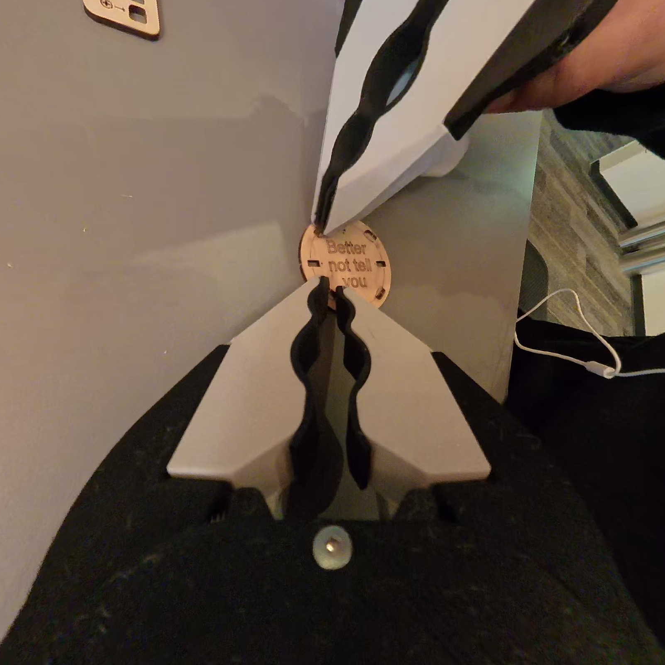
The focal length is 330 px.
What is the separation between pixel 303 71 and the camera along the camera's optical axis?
175 millimetres

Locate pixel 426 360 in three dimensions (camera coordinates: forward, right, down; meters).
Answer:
(0.092, 0.026, 0.007)

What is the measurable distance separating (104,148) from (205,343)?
0.256ft

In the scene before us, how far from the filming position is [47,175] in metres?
0.108

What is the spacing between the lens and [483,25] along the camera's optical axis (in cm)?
9.7

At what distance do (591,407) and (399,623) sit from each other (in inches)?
7.26

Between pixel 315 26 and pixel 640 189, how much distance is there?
3.331m

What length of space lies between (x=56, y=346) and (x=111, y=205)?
51mm

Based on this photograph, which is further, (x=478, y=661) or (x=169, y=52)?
(x=169, y=52)

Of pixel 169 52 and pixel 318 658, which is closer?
pixel 318 658

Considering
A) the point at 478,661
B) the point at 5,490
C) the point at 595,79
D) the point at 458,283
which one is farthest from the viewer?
the point at 458,283

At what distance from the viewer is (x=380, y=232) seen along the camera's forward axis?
18.3 centimetres

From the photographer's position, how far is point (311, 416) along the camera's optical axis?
7.8cm

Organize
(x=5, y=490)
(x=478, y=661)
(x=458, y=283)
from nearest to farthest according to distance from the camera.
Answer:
1. (x=478, y=661)
2. (x=5, y=490)
3. (x=458, y=283)

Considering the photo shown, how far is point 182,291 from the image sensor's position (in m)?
0.124

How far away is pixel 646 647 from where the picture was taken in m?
0.045

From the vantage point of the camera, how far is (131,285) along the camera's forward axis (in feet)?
0.379

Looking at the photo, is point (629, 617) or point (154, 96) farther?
point (154, 96)

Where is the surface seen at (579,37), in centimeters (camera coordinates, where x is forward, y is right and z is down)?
(9.1, 7.1, -8.5)

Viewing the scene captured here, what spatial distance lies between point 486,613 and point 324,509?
101 mm

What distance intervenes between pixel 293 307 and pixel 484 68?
0.095 m

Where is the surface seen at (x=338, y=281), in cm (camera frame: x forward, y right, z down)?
(15.8, 0.3, -2.5)

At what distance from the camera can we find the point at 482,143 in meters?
0.262
